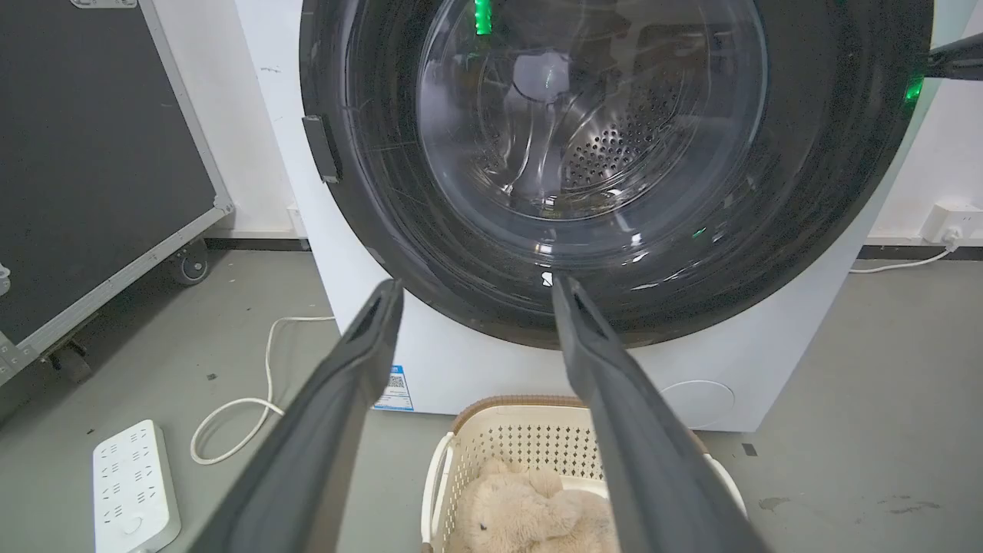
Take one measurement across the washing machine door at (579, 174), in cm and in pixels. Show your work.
Real size: about 48.1 cm
Opposite edges: (319, 174), (882, 174)
Size in pixels = 882 - 319 = 563 px
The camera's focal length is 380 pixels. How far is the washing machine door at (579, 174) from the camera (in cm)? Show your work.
Distance from the camera = focal length * real size / size in pixels = 380 * 48.1 / 563 = 32.5 cm
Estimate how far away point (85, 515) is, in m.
0.535
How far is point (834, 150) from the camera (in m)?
0.288
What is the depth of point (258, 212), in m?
1.121
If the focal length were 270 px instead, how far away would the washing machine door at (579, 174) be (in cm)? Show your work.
Distance from the camera = focal length * real size / size in pixels = 270 * 48.1 / 563 = 23.1 cm
